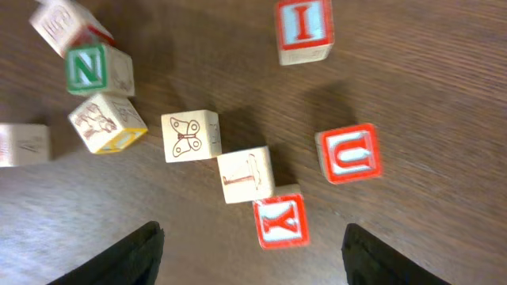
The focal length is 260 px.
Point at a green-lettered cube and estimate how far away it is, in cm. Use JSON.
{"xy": [99, 64], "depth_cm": 16.8}
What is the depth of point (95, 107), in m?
0.168
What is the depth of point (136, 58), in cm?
19.8
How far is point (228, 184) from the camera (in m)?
0.157
